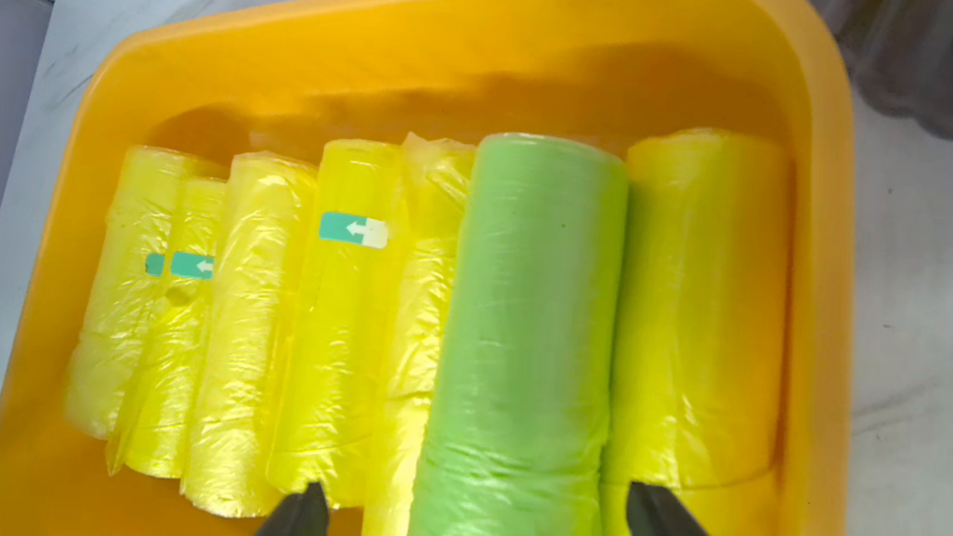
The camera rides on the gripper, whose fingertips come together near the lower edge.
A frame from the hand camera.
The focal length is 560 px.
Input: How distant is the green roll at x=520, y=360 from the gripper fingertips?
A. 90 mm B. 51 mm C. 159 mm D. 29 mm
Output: B
